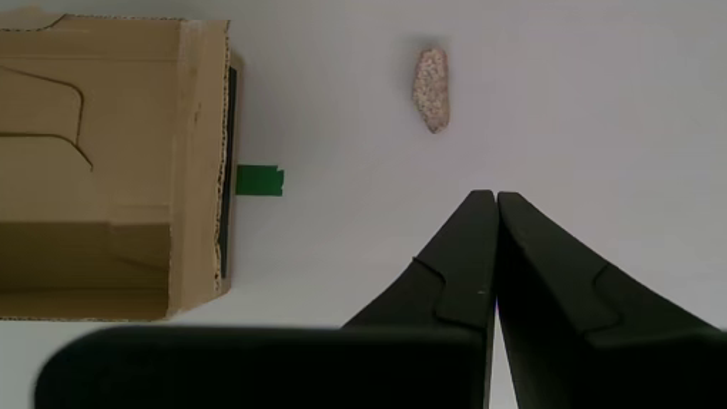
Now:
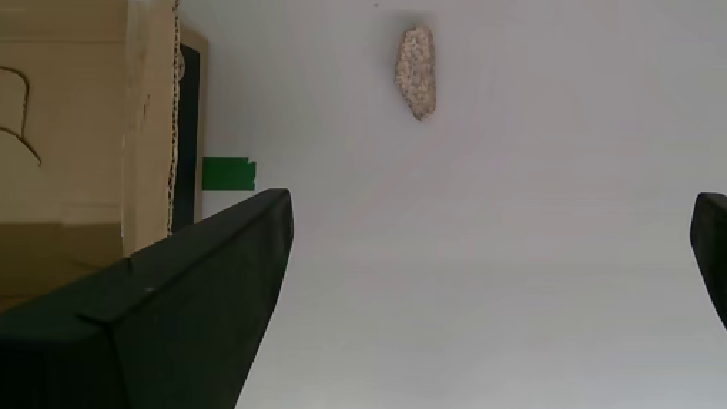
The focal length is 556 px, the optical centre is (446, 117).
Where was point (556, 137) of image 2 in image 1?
[559, 150]
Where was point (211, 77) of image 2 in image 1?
[245, 93]
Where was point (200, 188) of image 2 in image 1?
[234, 193]
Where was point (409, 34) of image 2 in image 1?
[426, 55]
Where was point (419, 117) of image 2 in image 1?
[434, 130]
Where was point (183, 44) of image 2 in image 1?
[229, 62]
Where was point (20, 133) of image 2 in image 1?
[75, 141]
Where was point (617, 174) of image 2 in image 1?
[616, 185]
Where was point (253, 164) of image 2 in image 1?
[281, 172]
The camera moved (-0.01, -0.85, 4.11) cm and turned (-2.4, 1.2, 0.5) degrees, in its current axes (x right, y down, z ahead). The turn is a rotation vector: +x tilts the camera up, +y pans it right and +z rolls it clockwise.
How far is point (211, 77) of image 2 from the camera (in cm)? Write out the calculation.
In image 1: (245, 93)
Lens distortion: small
Corrected for the turn = (245, 93) rotated by (2.4, -1.2, -0.5) degrees = (231, 71)
Parallax in x = 231 - 211 = 20 px
Pixels from centre = 231 - 446 = -215 px
Depth = (focal length * move right - pixels from centre * move ahead) / parallax = (556 * (-0.01) - (-215) * 4.11) / 20 = (-5.56 - (-883.65)) / 20 = 878.09 / 20 = 43.9 cm
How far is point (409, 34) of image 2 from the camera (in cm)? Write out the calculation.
In image 1: (426, 55)
Lens distortion: small
Corrected for the turn = (426, 55) rotated by (2.4, -1.2, -0.5) degrees = (414, 31)
Parallax in x = 414 - 409 = 5 px, too small to triangulate
Depth by eye ≈ 44.8 cm
